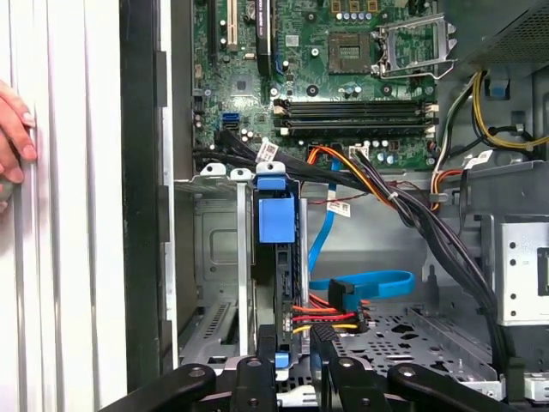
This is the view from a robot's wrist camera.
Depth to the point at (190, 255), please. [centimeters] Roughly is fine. 33
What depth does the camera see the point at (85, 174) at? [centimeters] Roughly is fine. 36
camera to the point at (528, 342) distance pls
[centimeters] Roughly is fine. 22
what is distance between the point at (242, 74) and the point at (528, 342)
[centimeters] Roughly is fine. 33
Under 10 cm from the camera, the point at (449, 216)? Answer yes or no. No
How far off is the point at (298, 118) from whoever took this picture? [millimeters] 339
